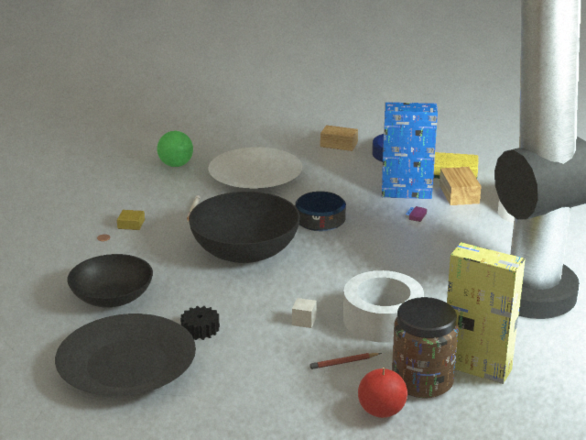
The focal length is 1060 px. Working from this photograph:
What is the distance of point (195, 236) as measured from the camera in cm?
163.3

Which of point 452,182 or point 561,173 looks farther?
point 452,182

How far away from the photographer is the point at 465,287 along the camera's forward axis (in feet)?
4.425

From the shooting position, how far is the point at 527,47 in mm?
1393

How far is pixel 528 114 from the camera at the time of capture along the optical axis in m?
1.423

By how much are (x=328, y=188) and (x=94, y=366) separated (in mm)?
624

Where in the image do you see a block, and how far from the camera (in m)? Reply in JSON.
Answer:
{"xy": [130, 219], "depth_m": 1.745}

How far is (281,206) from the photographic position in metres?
1.723

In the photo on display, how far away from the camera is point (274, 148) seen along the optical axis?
198.8 centimetres

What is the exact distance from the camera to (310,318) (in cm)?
149.3

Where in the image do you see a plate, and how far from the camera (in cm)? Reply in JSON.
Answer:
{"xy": [255, 167], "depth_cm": 195.1}

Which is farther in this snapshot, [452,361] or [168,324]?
[168,324]

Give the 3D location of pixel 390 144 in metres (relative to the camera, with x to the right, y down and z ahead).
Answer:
(0.166, -0.129, 1.802)

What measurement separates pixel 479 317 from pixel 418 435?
0.572 ft

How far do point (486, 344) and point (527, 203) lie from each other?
20.8 centimetres

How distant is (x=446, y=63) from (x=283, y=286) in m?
1.024

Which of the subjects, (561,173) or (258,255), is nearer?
(561,173)

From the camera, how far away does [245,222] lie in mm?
1741

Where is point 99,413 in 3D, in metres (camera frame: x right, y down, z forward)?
(-0.245, 0.245, 1.336)
